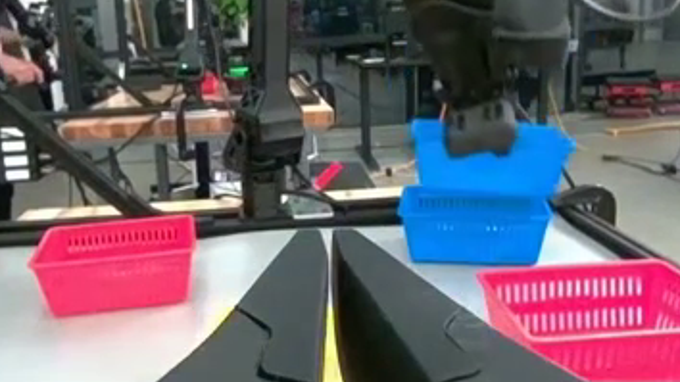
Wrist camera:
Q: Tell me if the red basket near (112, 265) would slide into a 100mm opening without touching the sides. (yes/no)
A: no
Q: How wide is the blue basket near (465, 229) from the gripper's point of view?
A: Maybe 69mm.
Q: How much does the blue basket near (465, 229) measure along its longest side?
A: I'd say 134mm.
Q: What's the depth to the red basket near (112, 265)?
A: I'd say 566mm.
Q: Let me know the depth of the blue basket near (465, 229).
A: Depth: 613mm.
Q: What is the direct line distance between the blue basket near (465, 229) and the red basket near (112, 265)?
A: Straight line: 338mm.
